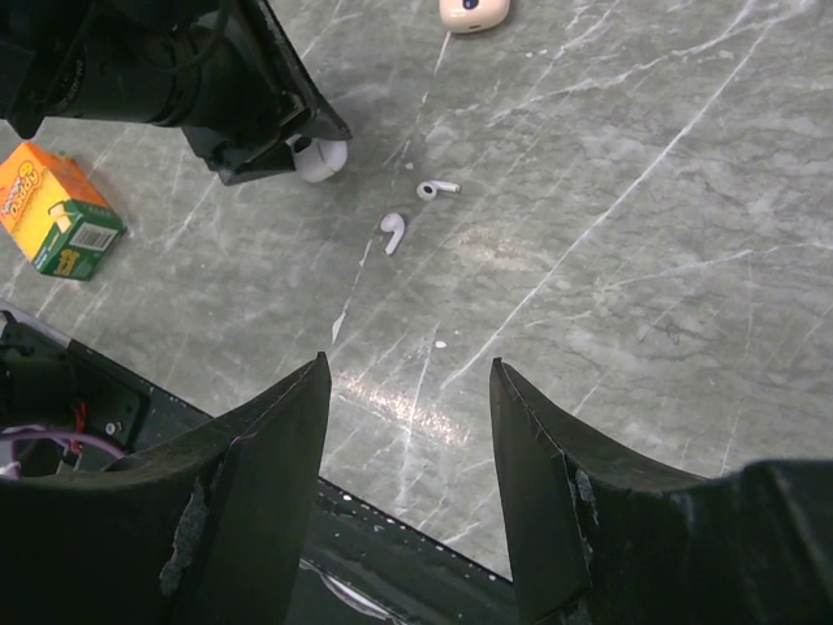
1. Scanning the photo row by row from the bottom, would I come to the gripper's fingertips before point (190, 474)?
No
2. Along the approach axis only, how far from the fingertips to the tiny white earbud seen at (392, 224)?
0.221 metres
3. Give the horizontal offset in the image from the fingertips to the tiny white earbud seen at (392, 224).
Left 0.022 metres
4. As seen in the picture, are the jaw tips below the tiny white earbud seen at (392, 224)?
Yes
